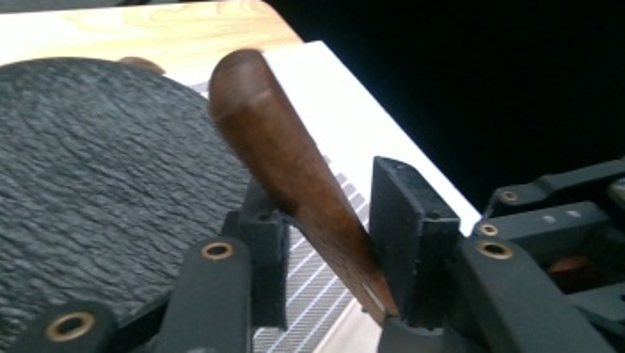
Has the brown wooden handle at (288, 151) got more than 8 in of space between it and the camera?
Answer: No
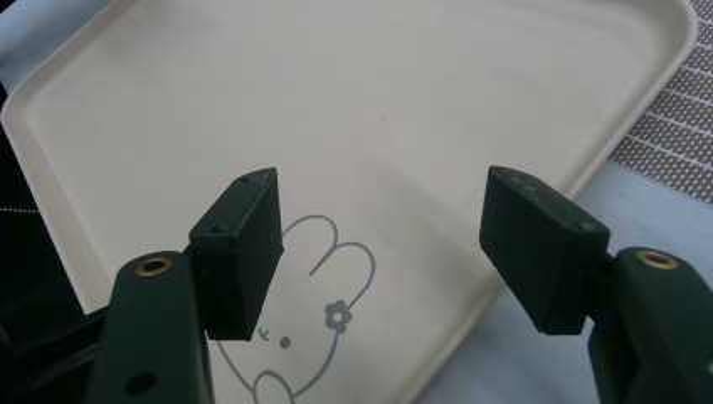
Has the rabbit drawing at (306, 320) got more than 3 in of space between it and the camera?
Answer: Yes
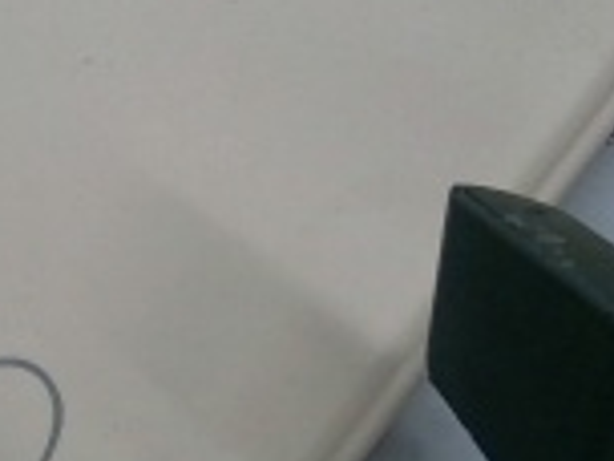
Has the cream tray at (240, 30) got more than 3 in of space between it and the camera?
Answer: Yes
